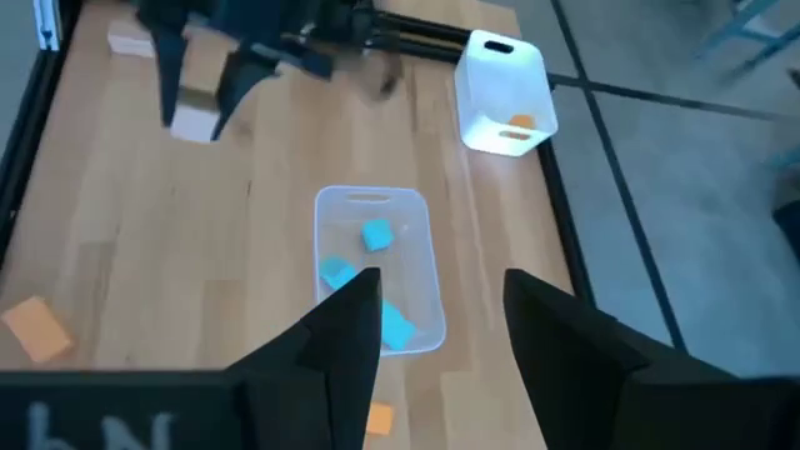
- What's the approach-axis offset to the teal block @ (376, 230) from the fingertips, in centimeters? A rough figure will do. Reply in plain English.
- The along-axis distance from the fingertips to the teal block @ (376, 230) works out to 40 cm.
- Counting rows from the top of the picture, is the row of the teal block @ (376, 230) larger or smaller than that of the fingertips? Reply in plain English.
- The row number is smaller for the teal block @ (376, 230).
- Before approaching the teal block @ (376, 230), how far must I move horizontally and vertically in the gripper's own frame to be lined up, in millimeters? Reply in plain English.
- The sideways and vertical offset from the gripper's axis to the teal block @ (376, 230) is 41 mm to the left and 140 mm down.
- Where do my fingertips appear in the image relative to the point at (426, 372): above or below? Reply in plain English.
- The fingertips appear above the point at (426, 372) in the image.
